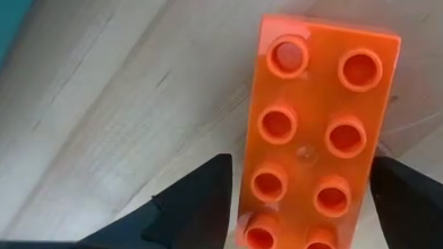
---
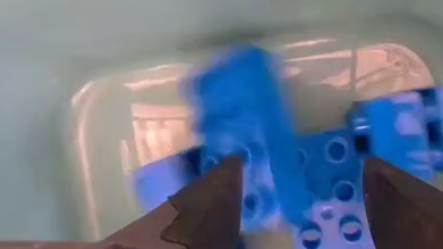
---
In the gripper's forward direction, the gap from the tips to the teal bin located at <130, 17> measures 3 centimetres.
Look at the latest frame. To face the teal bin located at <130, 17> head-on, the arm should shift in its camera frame up.
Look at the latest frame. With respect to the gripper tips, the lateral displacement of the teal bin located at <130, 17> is 6 centimetres left.
